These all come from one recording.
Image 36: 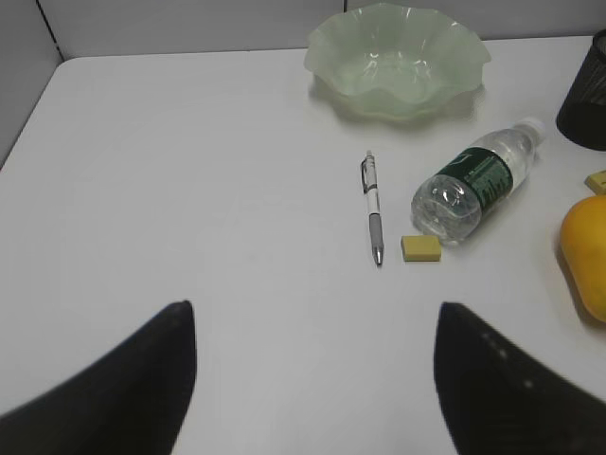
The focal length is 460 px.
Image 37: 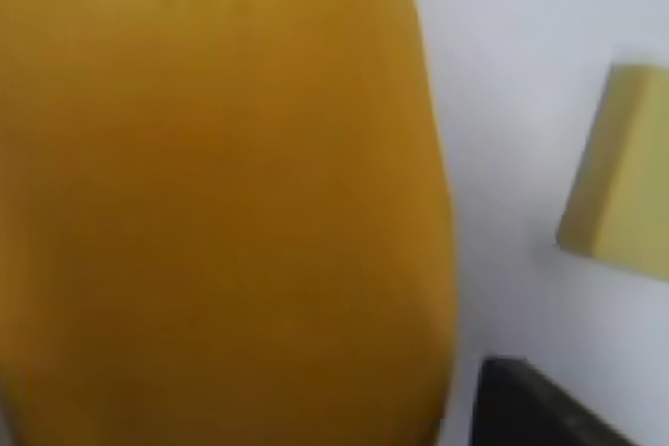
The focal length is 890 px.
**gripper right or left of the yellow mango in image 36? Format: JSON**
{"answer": "left"}

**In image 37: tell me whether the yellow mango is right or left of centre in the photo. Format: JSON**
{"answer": "left"}

